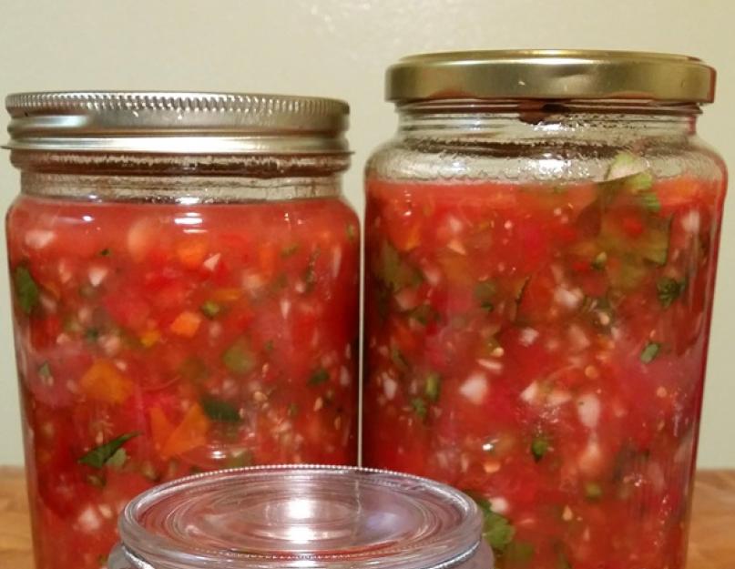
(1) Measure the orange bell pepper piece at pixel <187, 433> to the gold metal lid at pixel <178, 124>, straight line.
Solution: 8.3 cm
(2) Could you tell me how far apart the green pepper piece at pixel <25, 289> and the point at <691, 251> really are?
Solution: 18.0 cm
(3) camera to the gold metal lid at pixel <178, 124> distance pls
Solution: 40.9 cm
